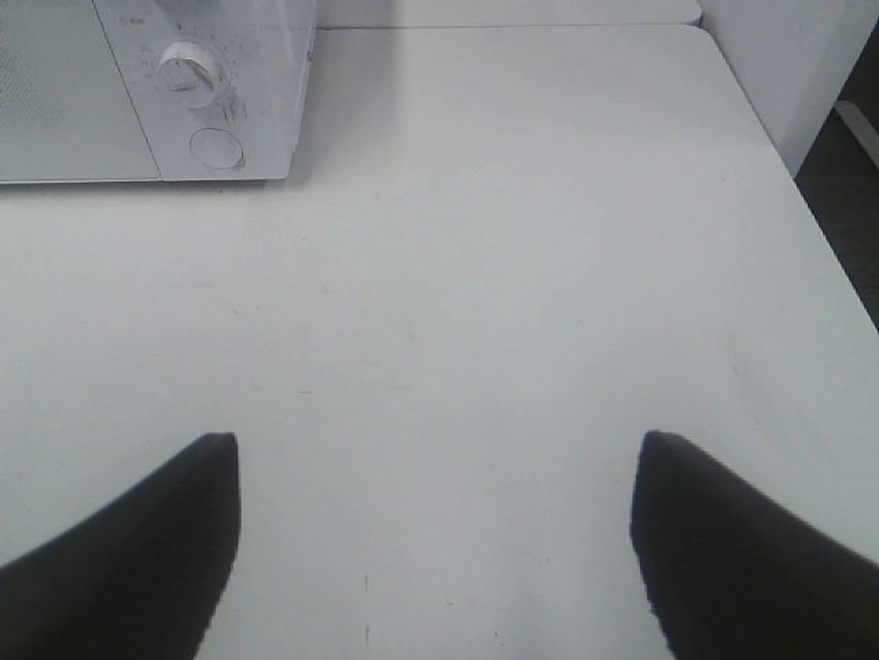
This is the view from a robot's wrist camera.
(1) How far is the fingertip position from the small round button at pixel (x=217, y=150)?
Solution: 42.5 cm
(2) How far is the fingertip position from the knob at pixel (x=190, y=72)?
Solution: 38.1 cm
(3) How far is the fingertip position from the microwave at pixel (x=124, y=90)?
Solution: 42.5 cm
